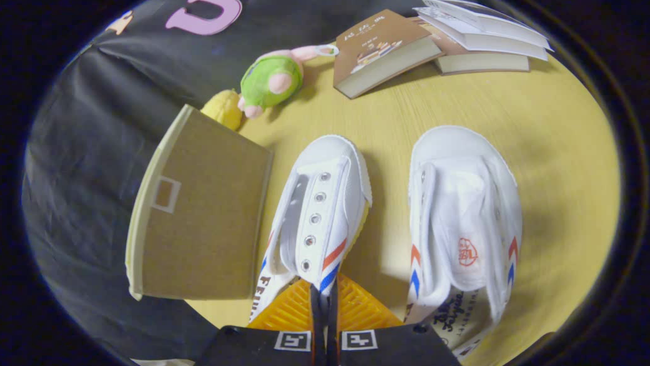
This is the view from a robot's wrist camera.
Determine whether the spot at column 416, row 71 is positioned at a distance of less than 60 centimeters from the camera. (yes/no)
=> Yes.
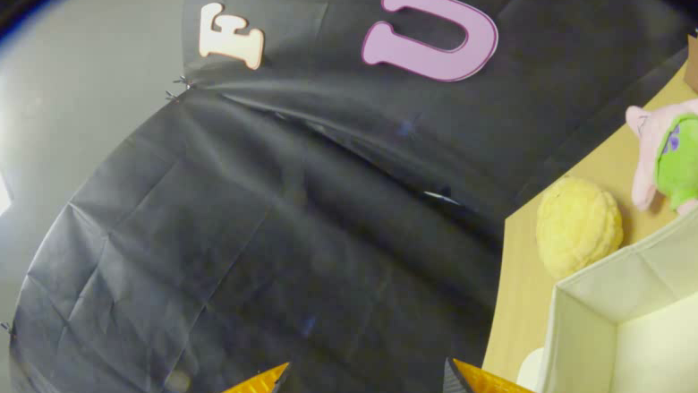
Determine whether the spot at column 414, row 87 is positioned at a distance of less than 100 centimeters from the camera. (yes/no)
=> Yes.
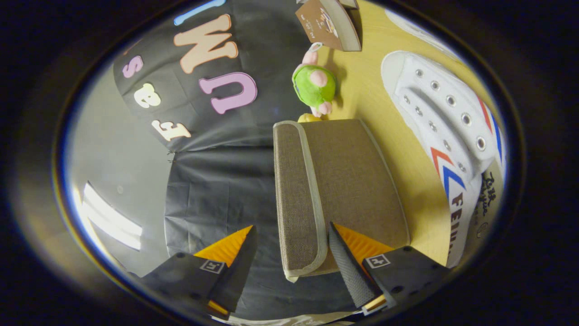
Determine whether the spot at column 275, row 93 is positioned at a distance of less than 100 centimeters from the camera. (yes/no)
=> Yes.
